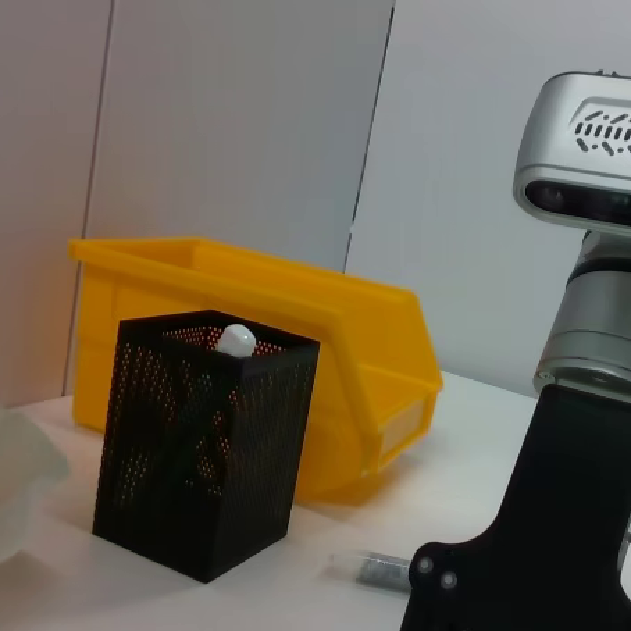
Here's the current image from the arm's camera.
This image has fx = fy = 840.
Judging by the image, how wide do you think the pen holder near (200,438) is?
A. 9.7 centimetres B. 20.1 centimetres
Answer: A
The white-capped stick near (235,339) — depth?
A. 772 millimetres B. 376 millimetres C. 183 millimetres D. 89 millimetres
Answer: B
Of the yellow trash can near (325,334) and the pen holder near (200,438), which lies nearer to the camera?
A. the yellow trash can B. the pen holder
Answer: B
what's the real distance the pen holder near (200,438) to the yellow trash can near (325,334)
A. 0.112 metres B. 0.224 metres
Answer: A
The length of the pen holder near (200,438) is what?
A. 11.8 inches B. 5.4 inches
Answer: B
